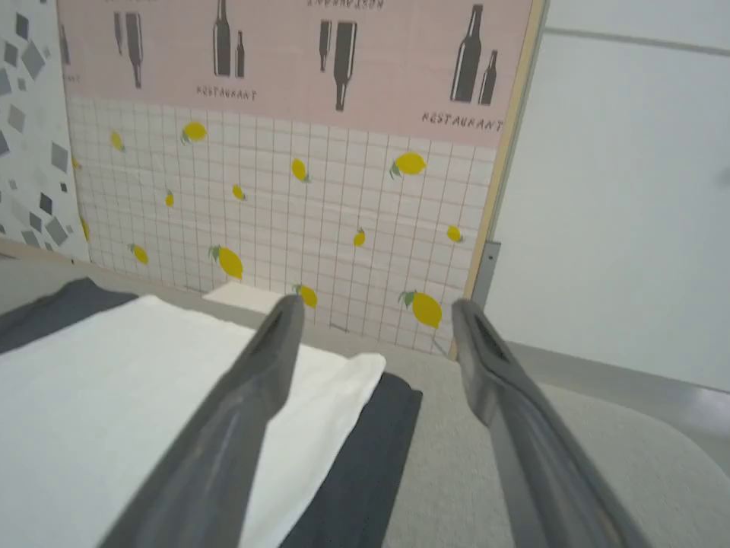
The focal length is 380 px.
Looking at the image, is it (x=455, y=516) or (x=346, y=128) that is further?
(x=346, y=128)

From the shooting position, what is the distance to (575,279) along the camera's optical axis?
1060 mm

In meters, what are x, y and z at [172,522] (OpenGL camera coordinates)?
(-0.029, -0.038, -0.056)

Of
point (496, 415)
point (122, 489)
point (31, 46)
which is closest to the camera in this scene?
point (496, 415)

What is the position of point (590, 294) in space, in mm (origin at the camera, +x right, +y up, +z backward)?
(642, -60, -1063)

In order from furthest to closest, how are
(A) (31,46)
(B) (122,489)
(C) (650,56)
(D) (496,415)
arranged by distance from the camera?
(A) (31,46), (C) (650,56), (B) (122,489), (D) (496,415)

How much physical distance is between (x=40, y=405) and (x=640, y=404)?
54.32 inches

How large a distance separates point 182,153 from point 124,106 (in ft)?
0.75

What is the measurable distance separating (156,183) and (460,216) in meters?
0.90

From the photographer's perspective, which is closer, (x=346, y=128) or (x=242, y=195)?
(x=346, y=128)

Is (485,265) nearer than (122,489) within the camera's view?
No

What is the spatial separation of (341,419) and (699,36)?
1138 millimetres

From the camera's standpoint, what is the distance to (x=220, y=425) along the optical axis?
7.2 cm

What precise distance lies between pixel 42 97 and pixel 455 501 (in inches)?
61.80

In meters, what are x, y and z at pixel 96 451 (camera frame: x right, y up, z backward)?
(-0.210, -0.139, -0.285)

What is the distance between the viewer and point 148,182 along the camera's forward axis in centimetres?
112.3

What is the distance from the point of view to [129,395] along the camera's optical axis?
344mm

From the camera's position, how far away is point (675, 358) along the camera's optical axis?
41.33 inches

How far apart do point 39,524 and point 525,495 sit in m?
0.32

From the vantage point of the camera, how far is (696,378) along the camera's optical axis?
1051mm

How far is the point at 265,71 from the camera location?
91.8 centimetres

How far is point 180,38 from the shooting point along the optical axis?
948 mm

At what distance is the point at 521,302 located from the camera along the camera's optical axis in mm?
1124
